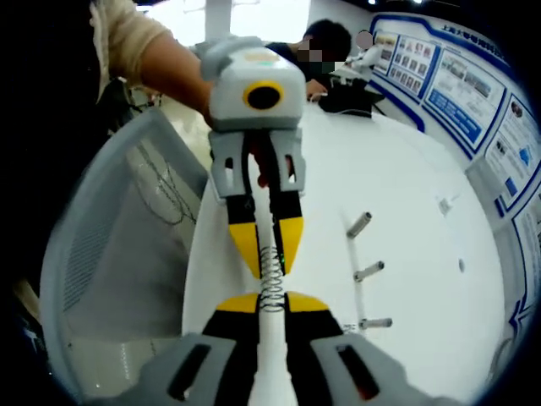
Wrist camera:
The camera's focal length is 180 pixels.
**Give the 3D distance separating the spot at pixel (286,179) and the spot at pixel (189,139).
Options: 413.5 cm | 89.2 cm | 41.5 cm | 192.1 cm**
192.1 cm

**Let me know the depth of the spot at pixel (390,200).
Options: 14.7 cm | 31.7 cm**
31.7 cm

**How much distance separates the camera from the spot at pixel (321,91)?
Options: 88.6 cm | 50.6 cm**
50.6 cm

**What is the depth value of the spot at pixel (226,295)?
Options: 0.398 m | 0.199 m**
0.199 m

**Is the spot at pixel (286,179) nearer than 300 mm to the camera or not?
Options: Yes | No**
Yes

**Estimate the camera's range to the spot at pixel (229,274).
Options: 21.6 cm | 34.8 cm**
21.6 cm

